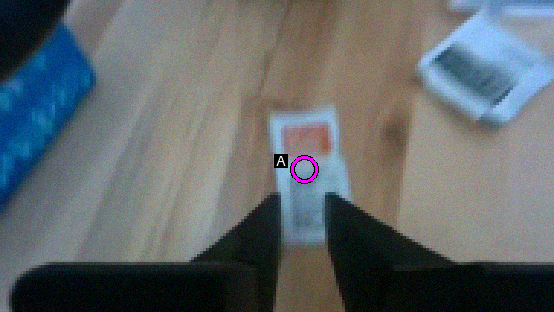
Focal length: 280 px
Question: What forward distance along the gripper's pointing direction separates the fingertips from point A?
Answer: 2.2 centimeters

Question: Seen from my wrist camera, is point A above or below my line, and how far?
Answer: 0.7 centimeters up

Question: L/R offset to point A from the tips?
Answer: 0.2 centimeters to the right

